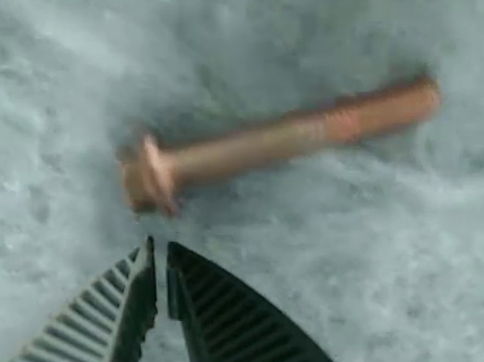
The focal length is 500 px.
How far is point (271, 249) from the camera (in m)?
0.136
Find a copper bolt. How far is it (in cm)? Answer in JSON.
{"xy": [282, 137], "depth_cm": 12.1}
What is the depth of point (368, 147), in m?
0.129
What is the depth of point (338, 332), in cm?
14.6
